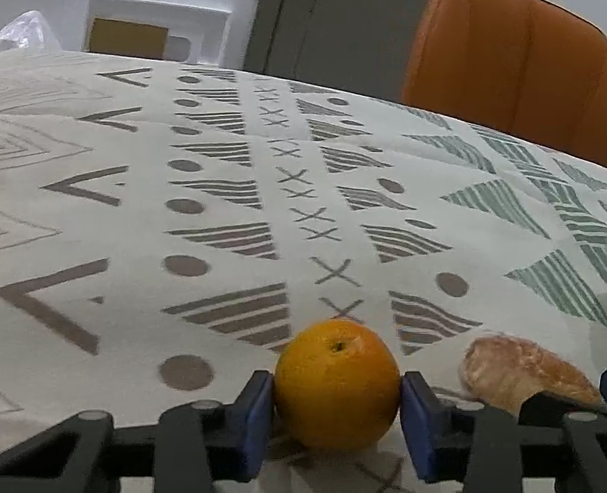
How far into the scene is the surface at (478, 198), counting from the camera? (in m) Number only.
0.334
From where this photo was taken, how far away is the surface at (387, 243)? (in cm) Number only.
24.8
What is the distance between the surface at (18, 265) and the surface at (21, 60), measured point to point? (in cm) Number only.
27.5
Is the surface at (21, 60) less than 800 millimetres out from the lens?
Yep.
